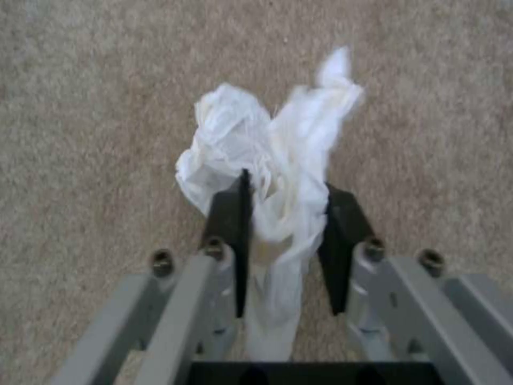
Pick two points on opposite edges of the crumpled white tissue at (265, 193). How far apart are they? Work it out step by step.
Actual size ≈ 7.4 cm
Edges: (175, 169), (325, 210)
Size in pixels = √((325 − 175)² + (210 − 169)²) = 156 px
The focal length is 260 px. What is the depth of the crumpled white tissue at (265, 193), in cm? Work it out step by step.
Distance from the camera = focal length × actual size / size in pixels = 260 × 7.4 / 156 = 12.3 cm
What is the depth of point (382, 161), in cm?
14.2
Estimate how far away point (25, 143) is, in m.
0.13
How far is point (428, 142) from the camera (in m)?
0.15
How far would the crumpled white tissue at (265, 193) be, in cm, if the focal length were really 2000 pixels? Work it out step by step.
Distance from the camera = focal length × actual size / size in pixels = 2000 × 7.4 / 156 = 94.9 cm
